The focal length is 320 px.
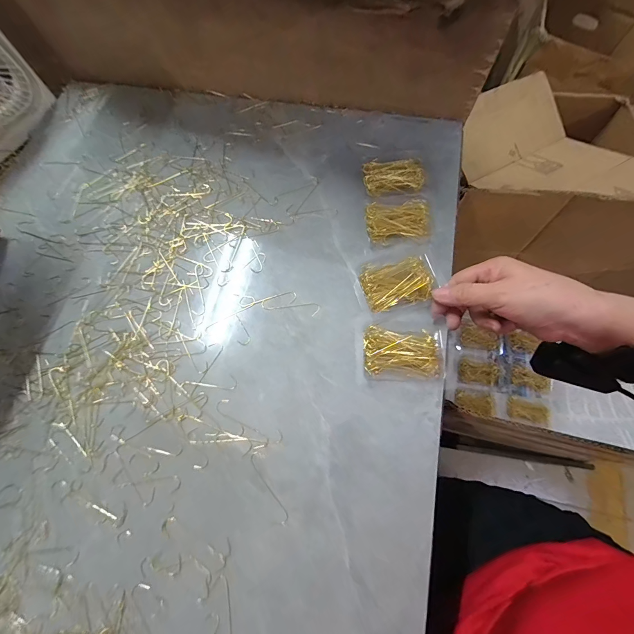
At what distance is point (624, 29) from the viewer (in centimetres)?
126.9

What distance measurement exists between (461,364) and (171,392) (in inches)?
21.98

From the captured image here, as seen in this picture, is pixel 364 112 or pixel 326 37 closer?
pixel 326 37

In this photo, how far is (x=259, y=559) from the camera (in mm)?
273

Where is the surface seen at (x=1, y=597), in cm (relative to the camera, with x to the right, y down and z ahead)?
(-26.9, 24.0, 27.6)

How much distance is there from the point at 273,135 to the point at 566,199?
1.422ft

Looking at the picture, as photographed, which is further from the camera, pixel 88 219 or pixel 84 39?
pixel 84 39

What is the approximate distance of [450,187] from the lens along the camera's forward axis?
399 mm

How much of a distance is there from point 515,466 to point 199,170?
1.12m

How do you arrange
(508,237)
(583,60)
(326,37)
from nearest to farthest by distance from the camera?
(326,37), (508,237), (583,60)

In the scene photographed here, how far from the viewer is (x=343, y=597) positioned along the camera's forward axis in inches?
10.22

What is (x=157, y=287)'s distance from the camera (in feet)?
1.21

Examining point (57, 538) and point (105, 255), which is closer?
point (57, 538)

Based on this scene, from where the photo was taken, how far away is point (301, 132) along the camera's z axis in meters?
0.45

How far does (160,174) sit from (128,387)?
0.28 metres

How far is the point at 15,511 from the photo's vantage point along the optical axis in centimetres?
29.6

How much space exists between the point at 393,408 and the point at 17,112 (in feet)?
2.19

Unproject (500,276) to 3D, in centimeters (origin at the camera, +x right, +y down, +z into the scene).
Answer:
(16.4, -3.6, 28.8)

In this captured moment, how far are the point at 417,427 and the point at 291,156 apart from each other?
364 millimetres

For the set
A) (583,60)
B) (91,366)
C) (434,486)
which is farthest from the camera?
(583,60)

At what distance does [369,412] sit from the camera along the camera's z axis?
1.007 feet

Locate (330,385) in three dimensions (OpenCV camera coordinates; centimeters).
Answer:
(1.4, 6.8, 31.8)

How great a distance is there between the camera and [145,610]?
0.866 ft
